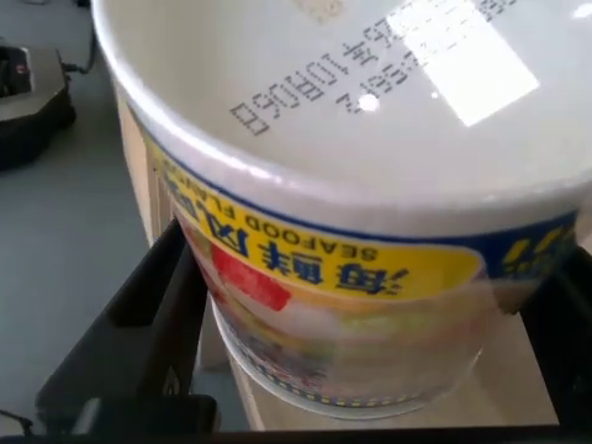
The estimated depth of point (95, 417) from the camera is 6 cm.
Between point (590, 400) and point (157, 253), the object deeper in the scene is point (157, 253).
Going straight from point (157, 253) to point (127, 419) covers 4 cm.
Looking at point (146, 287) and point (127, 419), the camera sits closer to point (127, 419).
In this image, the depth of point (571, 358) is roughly 8 cm.
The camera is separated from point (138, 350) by 8 cm.
